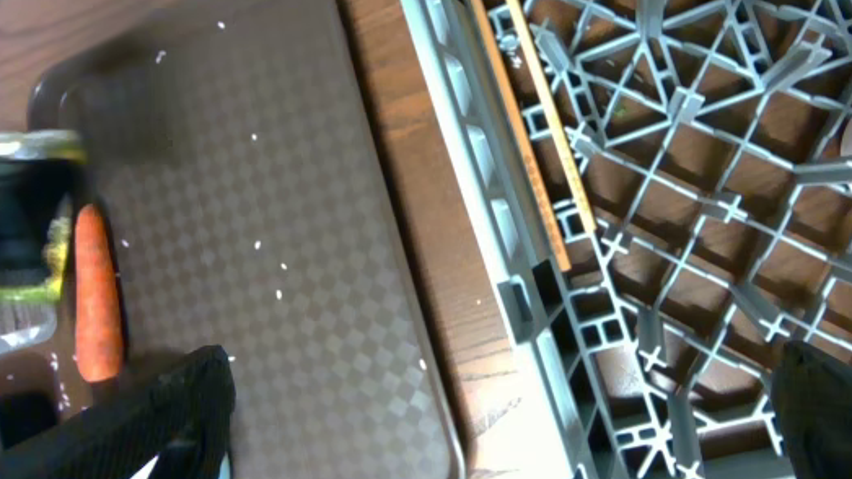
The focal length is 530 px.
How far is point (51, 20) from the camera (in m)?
0.447
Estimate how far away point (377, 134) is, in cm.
37.0
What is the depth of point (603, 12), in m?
0.308
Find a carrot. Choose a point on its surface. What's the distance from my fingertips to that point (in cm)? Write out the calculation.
Where the fingertips would meet: at (503, 388), depth ≈ 9.5 cm
Carrot: at (98, 316), depth ≈ 40.7 cm
Ahead = object depth − fingertip depth = 40.7 − 9.5 = 31.2 cm
Right of the fingertips ≈ -31.6 cm
Down from the fingertips ≈ 6.0 cm
Total distance = √(ahead² + right² + down²) = √(31.2² + (-31.6)² + 6.0²) = 44.8 cm
